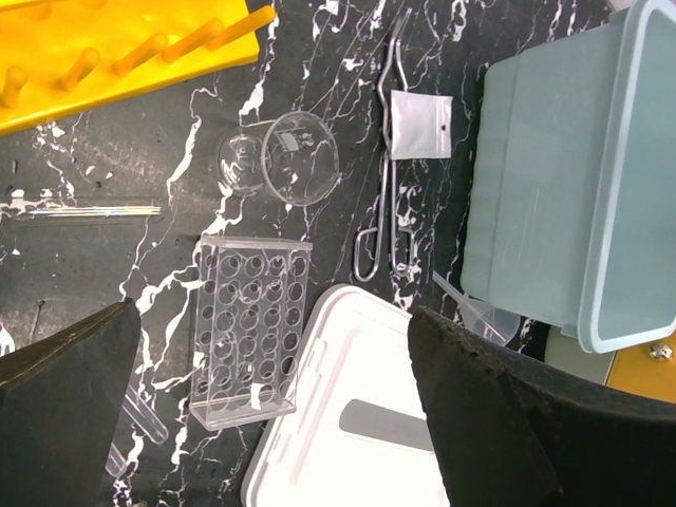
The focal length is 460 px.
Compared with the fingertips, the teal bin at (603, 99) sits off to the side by 10.4 inches right.
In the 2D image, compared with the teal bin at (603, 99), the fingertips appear lower.
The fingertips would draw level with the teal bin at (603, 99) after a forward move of 9.7 inches.
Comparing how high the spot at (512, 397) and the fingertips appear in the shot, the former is lower.
